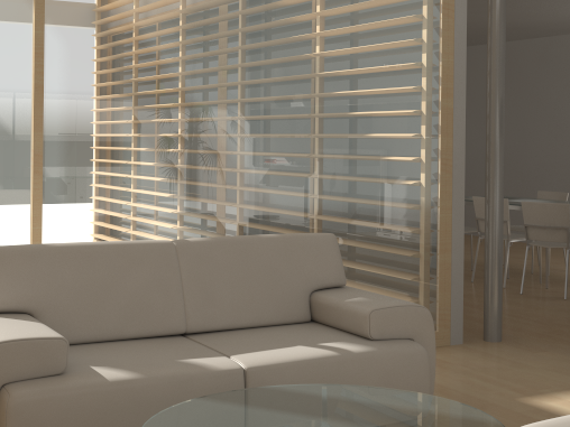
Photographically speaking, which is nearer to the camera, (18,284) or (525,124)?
(18,284)

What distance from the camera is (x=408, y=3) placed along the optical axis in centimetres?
613

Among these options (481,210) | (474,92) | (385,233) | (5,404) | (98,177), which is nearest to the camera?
(5,404)

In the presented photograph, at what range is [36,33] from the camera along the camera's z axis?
16.6ft

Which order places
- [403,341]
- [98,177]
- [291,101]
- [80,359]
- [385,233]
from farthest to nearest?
1. [385,233]
2. [291,101]
3. [98,177]
4. [403,341]
5. [80,359]

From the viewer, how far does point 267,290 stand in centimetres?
477

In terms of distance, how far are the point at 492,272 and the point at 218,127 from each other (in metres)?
2.16

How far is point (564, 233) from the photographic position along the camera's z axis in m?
8.37

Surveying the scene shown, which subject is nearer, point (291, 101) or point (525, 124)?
point (291, 101)

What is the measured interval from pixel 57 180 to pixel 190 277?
3.41ft

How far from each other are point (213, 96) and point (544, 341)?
2802mm

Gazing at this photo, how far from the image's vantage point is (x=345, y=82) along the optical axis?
19.5 feet

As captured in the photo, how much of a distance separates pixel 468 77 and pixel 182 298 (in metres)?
10.2

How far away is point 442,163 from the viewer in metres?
6.33

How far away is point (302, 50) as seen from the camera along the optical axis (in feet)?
19.0

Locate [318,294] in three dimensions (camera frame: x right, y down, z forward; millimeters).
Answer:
(162, 390, 4873)

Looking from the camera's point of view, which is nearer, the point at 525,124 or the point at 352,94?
the point at 352,94

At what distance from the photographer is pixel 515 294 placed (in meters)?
8.64

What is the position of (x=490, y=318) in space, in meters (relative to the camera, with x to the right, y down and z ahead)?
(1.36, 0.69, 6.56)

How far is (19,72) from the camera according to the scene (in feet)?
16.7

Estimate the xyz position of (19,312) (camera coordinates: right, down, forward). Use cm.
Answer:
(-111, 41, 426)

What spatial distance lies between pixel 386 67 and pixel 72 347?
2782mm

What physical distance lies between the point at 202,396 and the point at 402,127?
278cm
